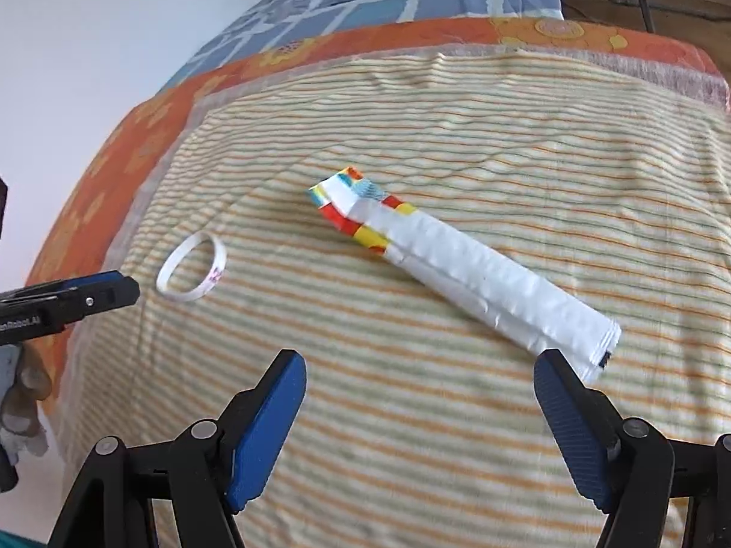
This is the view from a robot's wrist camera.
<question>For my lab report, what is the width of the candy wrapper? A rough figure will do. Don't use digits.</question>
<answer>four centimetres</answer>
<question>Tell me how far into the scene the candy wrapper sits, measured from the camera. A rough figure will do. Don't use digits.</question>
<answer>eighteen centimetres</answer>
